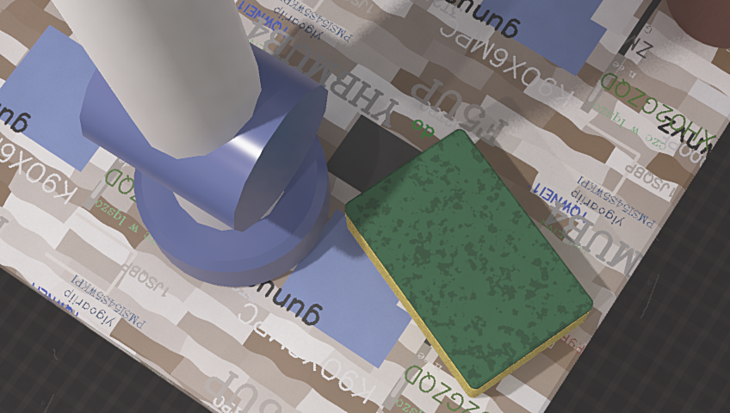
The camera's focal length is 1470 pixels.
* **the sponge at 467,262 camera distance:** 618 millimetres
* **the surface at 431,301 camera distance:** 614 millimetres
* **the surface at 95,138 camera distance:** 547 millimetres
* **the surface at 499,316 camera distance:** 612 millimetres
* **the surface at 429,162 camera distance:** 631 millimetres
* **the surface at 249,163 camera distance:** 518 millimetres
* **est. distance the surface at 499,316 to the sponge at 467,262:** 26 millimetres
